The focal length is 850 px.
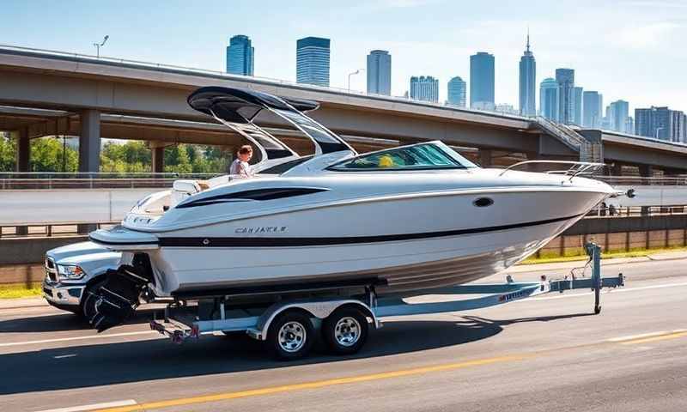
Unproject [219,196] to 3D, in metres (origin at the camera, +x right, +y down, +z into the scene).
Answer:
(-1.55, -0.12, 10.55)

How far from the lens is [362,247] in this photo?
1107 centimetres

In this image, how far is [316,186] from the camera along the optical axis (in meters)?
10.9

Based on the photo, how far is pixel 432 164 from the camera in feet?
38.9

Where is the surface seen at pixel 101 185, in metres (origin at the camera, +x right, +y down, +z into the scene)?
(-5.91, -0.49, 20.70)

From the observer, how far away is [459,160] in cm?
1209

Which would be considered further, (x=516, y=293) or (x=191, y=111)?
(x=191, y=111)

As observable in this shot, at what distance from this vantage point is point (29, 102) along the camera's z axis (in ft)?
114

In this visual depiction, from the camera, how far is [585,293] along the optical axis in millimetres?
16359

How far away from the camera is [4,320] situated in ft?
46.2

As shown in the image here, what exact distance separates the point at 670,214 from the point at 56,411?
2951 centimetres

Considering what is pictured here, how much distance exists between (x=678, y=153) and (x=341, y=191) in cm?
6101

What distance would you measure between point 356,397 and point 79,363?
12.6 ft

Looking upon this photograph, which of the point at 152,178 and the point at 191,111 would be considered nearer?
the point at 152,178

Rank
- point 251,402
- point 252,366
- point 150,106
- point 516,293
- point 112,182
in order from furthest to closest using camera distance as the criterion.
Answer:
point 150,106, point 112,182, point 516,293, point 252,366, point 251,402

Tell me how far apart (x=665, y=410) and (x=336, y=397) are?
3.21m

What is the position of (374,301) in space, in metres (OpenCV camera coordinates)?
(0.42, 1.28, 11.34)

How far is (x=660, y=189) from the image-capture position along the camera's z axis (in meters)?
33.6

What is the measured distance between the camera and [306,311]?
10680mm

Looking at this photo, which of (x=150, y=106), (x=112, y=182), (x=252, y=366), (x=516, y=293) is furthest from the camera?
(x=150, y=106)

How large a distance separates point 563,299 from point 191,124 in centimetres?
4572

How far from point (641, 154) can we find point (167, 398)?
59913 millimetres
